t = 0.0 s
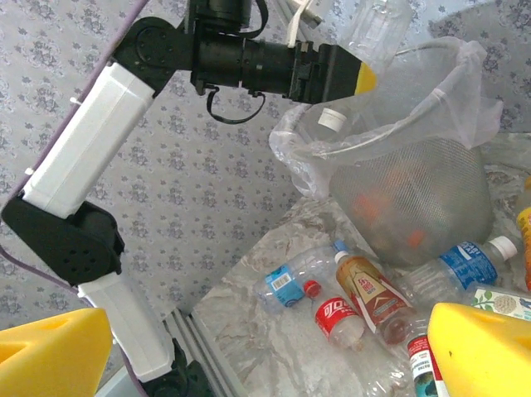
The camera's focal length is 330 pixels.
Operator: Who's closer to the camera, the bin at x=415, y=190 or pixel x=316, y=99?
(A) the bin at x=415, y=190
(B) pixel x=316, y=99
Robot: B
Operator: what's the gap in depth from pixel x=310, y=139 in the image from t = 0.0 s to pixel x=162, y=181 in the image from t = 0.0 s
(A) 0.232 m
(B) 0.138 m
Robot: A
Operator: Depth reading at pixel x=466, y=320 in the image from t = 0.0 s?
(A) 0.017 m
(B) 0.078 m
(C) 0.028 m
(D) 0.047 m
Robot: B
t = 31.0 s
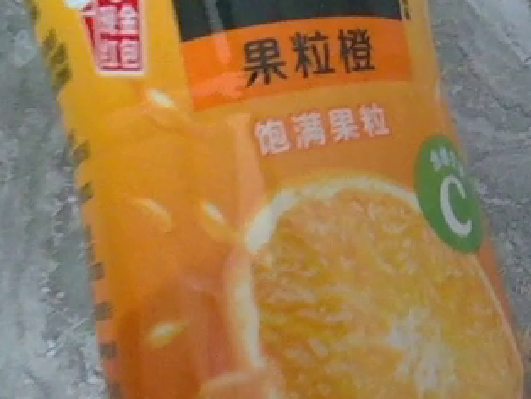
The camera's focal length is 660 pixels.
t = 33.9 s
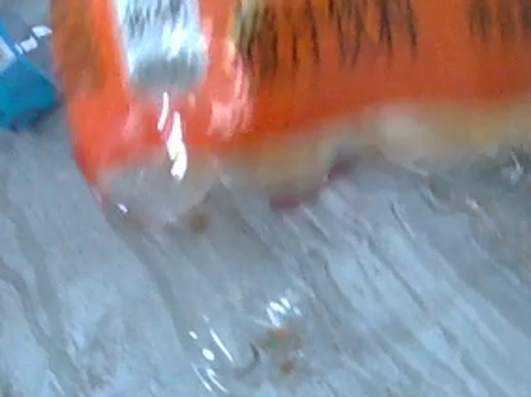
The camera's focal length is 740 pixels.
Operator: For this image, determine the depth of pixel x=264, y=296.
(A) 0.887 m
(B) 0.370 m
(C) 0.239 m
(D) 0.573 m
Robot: B
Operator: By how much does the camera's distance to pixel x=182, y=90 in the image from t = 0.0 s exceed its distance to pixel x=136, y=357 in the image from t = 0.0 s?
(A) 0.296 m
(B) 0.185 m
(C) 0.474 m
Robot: A
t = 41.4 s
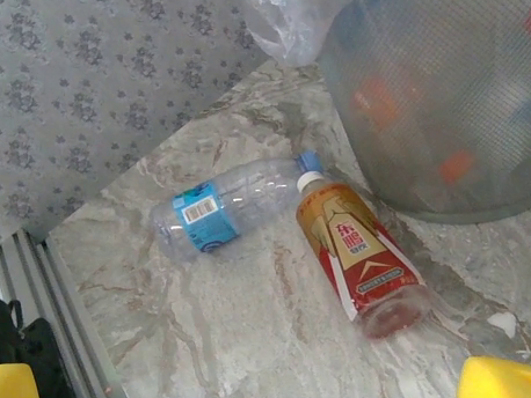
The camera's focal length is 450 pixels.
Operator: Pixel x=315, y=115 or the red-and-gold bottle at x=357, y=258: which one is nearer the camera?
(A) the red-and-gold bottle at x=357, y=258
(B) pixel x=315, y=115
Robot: A
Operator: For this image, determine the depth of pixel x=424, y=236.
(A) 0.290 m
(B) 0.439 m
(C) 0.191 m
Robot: B
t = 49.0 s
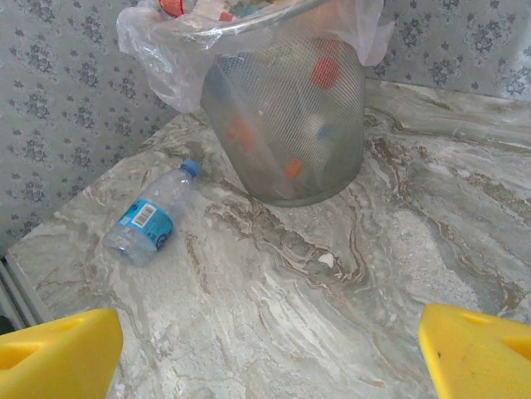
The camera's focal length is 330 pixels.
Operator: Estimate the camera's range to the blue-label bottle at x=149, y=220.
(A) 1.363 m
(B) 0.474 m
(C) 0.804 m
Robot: B
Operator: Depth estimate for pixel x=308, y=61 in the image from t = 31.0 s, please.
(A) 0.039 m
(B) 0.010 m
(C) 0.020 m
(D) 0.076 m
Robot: D
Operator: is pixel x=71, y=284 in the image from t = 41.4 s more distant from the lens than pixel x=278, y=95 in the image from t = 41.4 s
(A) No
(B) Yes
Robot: A
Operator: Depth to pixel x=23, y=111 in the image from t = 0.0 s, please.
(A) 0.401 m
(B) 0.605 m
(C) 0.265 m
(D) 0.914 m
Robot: B
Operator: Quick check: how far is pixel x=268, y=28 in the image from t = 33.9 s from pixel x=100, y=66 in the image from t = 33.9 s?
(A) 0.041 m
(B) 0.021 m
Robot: B
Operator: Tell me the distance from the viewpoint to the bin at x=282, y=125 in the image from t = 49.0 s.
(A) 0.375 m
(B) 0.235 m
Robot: A
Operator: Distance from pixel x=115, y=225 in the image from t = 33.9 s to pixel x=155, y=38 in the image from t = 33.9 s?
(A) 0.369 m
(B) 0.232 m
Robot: A
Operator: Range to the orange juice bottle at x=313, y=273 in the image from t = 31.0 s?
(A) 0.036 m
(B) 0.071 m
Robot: B
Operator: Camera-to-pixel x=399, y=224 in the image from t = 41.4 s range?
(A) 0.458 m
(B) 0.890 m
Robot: A
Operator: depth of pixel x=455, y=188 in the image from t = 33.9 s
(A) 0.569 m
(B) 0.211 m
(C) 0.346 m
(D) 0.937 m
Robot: C
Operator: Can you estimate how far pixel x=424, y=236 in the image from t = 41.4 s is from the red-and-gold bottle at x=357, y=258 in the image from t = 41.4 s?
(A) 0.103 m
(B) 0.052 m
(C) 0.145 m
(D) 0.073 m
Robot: A
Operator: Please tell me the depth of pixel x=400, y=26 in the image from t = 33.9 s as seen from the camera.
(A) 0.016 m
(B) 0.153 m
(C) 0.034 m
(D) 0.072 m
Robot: D
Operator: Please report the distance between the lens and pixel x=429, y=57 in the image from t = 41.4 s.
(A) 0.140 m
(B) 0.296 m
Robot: B
